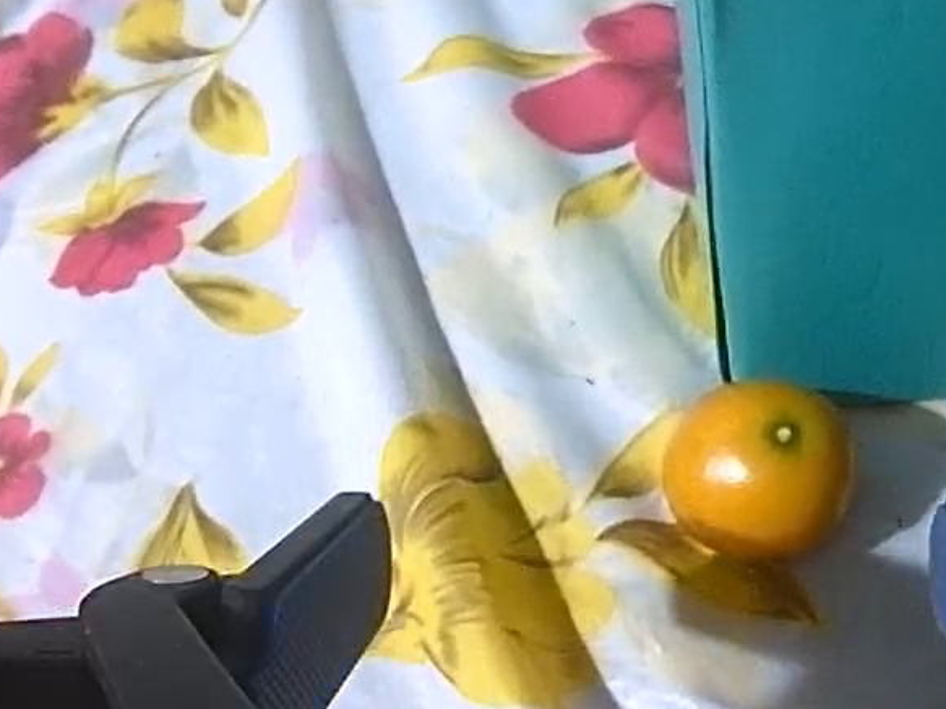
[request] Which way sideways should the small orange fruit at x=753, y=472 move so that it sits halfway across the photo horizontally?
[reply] left
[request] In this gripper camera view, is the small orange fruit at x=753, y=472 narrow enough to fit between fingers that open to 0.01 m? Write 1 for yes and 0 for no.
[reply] 0
